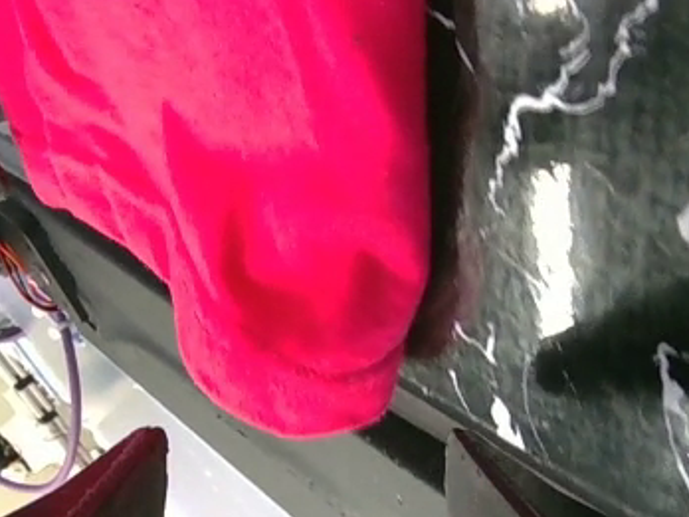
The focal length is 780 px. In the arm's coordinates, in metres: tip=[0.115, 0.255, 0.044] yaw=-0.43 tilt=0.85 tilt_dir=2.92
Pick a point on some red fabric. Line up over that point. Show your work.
Red fabric: pixel (196, 28)
Where the gripper would land: (360, 396)
Offset right in the image ≈ -0.053 m
Offset up in the image ≈ 0.051 m
Image right, in the arm's axes = (cos(yaw), sin(yaw)) = (cos(-0.43), sin(-0.43)) = (0.909, -0.417)
Image up, in the arm's axes = (-sin(yaw), cos(yaw)) = (0.417, 0.909)
Move = offset right × image right + offset up × image up = -0.053 × (0.909, -0.417) + 0.051 × (0.417, 0.909) = (-0.027, 0.068) m
Target = tip + move = (0.115, 0.255) + (-0.027, 0.068) = (0.088, 0.323) m
Distance to move = √((-0.027)² + 0.068²) = 0.073 m
Lined up to begin with (within 0.02 m)? 0.073 ≥ 0.02, so no
